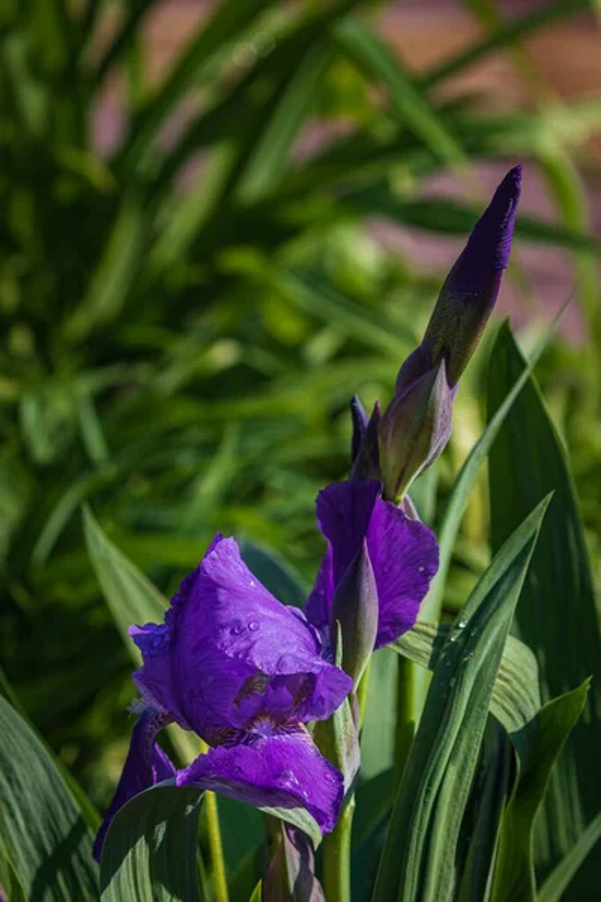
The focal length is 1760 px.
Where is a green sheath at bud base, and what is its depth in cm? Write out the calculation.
Pixel: (415, 430)
Opposite edges: (388, 498), (442, 361)
Size in the image = sqrt((442 - 388)**2 + (498 - 361)**2) = 147 px
Physical size ~ 4.9 cm
Distance = focal length * physical size / size in the image = 1760 * 4.9 / 147 = 58.7 cm
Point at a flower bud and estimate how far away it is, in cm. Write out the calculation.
Pixel: (472, 284)
Opposite edges: (448, 382), (520, 166)
Size in the image = sqrt((520 - 448)**2 + (382 - 166)**2) = 228 px
Physical size ~ 7.4 cm
Distance = focal length * physical size / size in the image = 1760 * 7.4 / 228 = 57.1 cm
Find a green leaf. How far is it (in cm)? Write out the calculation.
Pixel: (471, 478)
Opposite edges: (419, 614), (564, 307)
Size in the image = sqrt((564 - 419)**2 + (614 - 307)**2) = 340 px
Physical size ~ 12.6 cm
Distance = focal length * physical size / size in the image = 1760 * 12.6 / 340 = 65.2 cm
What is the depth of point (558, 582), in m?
0.726
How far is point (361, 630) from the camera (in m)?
0.576
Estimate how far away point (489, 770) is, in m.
0.662
